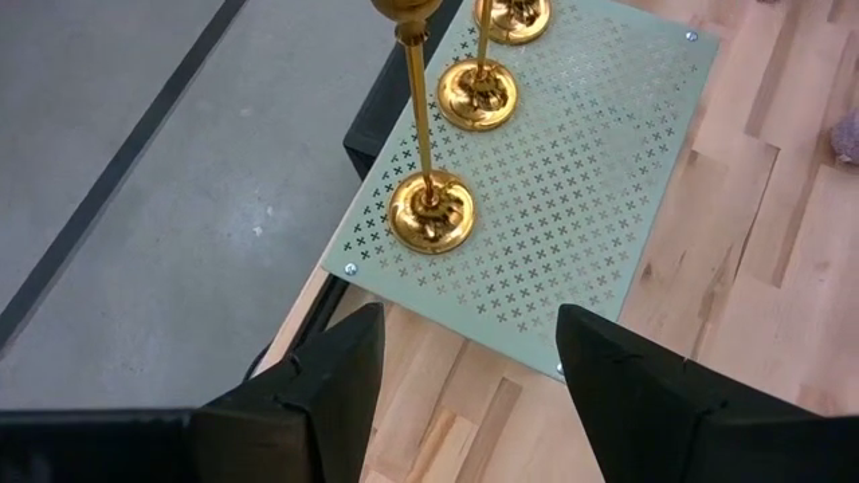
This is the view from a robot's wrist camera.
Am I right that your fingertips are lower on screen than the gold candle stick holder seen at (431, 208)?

Yes.

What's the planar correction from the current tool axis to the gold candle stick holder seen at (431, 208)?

Shift 0.012 metres to the left and 0.029 metres down.

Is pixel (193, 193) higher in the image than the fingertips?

Yes.

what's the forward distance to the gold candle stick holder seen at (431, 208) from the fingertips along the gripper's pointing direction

0.217 metres more.

